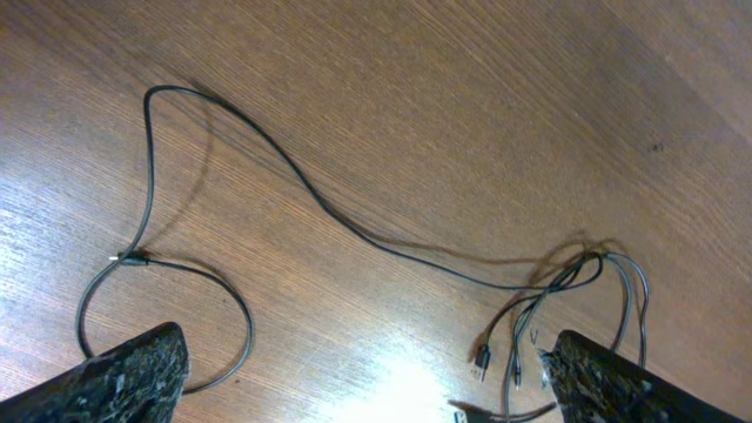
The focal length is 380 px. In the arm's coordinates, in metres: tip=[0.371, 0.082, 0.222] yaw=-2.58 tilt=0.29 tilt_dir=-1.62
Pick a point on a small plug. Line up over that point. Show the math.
Small plug: pixel (484, 353)
Where the gripper would land: (328, 192)
Offset right in the image ≈ 0.153 m
Offset up in the image ≈ -0.167 m
Image right, in the arm's axes = (cos(yaw), sin(yaw)) = (cos(-2.58), sin(-2.58)) = (-0.846, -0.533)
Image up, in the arm's axes = (-sin(yaw), cos(yaw)) = (0.533, -0.846)
Move = offset right × image right + offset up × image up = 0.153 × (-0.846, -0.533) + (-0.167) × (0.533, -0.846) = (-0.218, 0.060) m
Goal = tip + move = (0.371, 0.082) + (-0.218, 0.060) = (0.153, 0.142) m
Length of the move = √((-0.218)² + 0.060²) = 0.226 m
Lined up already (within 0.02 m)? 0.226 ≥ 0.02, so no
